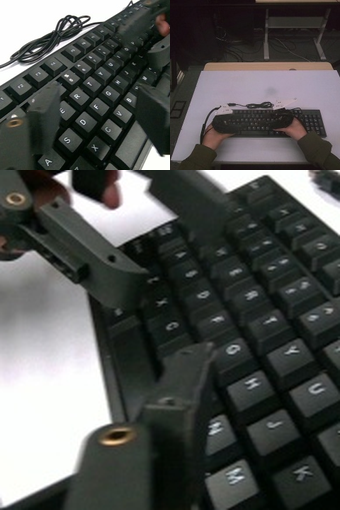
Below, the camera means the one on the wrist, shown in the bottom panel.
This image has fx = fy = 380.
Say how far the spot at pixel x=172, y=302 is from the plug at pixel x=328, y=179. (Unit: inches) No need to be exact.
5
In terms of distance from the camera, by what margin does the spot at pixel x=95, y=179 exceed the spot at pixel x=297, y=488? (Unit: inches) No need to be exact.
4
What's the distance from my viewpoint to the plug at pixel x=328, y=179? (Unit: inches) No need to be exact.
9
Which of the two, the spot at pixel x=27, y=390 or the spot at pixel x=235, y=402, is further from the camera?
spot at pixel x=27, y=390
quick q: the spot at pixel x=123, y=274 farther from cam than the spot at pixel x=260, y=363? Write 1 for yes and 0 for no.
0
